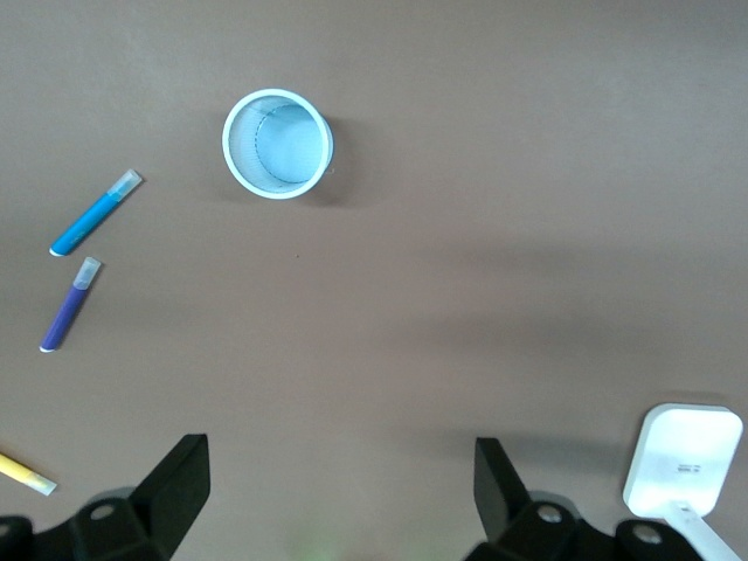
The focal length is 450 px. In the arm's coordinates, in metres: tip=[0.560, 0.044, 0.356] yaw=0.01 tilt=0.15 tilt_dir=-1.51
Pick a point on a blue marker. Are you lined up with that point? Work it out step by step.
Blue marker: at (131, 180)
Spot straight below the gripper: (361, 251)
Offset right in the image ≈ -0.243 m
Offset up in the image ≈ 0.082 m
Image right, in the arm's axes = (cos(yaw), sin(yaw)) = (cos(0.01), sin(0.01)) = (1.000, 0.010)
Image up, in the arm's axes = (-sin(yaw), cos(yaw)) = (-0.010, 1.000)
Move = offset right × image right + offset up × image up = -0.243 × (1.000, 0.010) + 0.082 × (-0.010, 1.000) = (-0.244, 0.080) m
New position = tip + move = (0.560, 0.044) + (-0.244, 0.080) = (0.316, 0.124) m
Length of the move = √((-0.244)² + 0.080²) = 0.257 m
Lined up (within 0.02 m)? 0.257 ≥ 0.02, so no
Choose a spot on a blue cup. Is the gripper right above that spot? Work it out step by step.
Blue cup: at (276, 134)
Spot straight below the gripper: (361, 251)
Offset right in the image ≈ -0.085 m
Offset up in the image ≈ 0.126 m
Image right, in the arm's axes = (cos(yaw), sin(yaw)) = (cos(0.01), sin(0.01)) = (1.000, 0.010)
Image up, in the arm's axes = (-sin(yaw), cos(yaw)) = (-0.010, 1.000)
Move = offset right × image right + offset up × image up = -0.085 × (1.000, 0.010) + 0.126 × (-0.010, 1.000) = (-0.086, 0.125) m
New position = tip + move = (0.560, 0.044) + (-0.086, 0.125) = (0.474, 0.169) m
Length of the move = √((-0.086)² + 0.125²) = 0.152 m
Lined up (within 0.02 m)? 0.152 ≥ 0.02, so no
